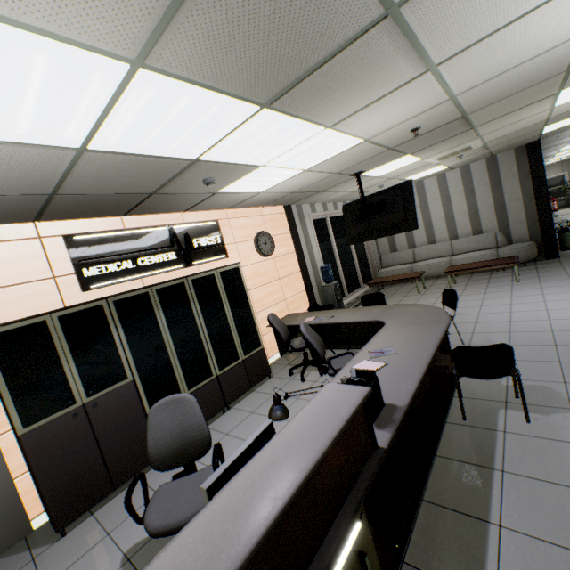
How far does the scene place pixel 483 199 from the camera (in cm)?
874

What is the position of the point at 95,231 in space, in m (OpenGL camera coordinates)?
(-2.60, 0.74, -3.91)

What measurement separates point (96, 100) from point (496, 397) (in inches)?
174

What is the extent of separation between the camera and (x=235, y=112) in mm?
2191

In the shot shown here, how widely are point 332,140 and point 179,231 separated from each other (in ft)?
9.37

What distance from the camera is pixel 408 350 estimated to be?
312cm

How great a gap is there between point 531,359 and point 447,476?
7.67ft

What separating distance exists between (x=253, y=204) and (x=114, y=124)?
13.2 feet

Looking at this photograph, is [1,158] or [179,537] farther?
[1,158]

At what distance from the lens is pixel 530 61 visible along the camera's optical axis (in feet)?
8.86

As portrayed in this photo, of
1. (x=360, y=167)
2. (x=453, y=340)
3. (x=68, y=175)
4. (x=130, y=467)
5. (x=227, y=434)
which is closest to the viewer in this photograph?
(x=68, y=175)

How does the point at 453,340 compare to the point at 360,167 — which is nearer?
the point at 453,340

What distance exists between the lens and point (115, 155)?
2342mm

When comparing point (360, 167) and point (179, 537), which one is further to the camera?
point (360, 167)

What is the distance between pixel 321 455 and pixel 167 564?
695 millimetres

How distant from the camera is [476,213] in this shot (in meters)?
8.94

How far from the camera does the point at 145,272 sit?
14.1 feet

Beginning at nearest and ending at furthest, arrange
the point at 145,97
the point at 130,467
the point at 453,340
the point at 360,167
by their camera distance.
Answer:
the point at 145,97, the point at 130,467, the point at 453,340, the point at 360,167

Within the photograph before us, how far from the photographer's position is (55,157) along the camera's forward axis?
2127 mm

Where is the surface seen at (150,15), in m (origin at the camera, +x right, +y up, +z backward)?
(-0.58, 1.16, -1.23)

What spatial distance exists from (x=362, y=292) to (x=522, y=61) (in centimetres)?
725

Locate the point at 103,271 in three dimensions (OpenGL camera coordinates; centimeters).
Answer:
(-245, 19, -385)

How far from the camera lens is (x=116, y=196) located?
3277 millimetres
